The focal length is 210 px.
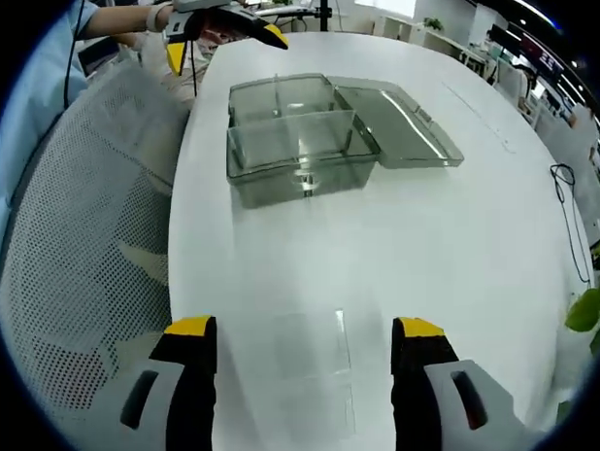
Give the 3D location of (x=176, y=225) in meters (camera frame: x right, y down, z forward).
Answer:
(-0.118, 0.000, 0.170)

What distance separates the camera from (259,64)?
0.34 m

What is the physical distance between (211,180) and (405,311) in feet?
0.70

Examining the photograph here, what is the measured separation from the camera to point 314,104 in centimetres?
24.3

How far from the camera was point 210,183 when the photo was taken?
0.624ft

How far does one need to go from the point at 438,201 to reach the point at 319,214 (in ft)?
0.41

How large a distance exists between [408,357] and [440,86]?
551 millimetres

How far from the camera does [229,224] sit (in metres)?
0.17

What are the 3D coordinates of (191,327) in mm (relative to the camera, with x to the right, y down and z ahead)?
(-54, 50, 83)

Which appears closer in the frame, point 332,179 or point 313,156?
point 332,179

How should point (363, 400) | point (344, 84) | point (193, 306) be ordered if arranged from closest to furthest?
point (363, 400) → point (193, 306) → point (344, 84)

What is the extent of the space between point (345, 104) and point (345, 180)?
0.09 metres

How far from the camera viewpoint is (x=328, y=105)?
0.706ft

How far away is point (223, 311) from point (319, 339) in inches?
2.90

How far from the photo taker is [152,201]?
209 millimetres

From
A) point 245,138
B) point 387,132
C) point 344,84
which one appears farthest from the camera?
point 344,84

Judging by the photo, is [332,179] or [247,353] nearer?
[247,353]

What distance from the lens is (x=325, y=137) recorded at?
0.18 m

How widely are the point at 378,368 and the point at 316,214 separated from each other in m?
0.13

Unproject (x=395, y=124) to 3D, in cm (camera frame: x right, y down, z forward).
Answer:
(10.6, -11.3, 19.2)

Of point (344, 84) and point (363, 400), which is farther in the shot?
point (344, 84)

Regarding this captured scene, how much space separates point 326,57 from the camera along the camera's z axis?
13.74 inches

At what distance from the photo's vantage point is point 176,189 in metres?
0.19
